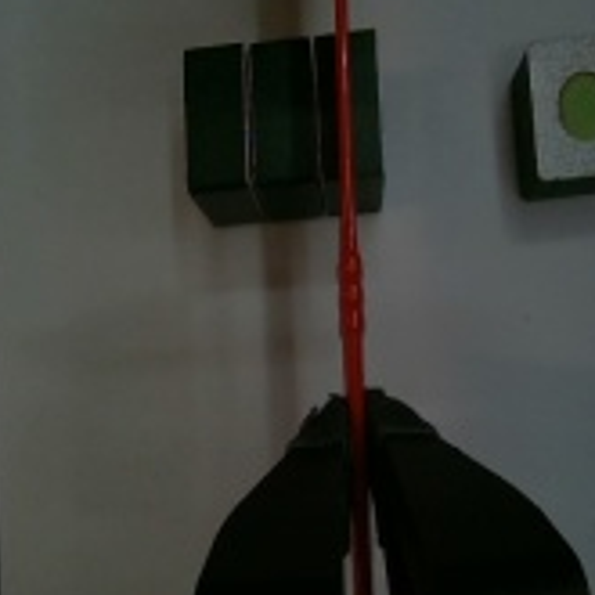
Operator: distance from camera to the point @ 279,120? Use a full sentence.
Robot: From the lens, the point @ 279,120 is about 176 millimeters away.
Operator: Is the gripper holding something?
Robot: Yes, the gripper is holding something between its fingers.
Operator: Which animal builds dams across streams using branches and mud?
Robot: The beaver
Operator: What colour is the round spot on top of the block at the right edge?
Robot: The round spot is yellow-green.
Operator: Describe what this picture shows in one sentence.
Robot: A dark gripper holds a thin red stick with a bendy-looking ridged section above a pale surface, with dark green blocks and a pale-topped block with a green circle nearby.
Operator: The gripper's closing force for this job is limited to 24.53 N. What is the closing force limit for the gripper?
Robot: 24.53 N
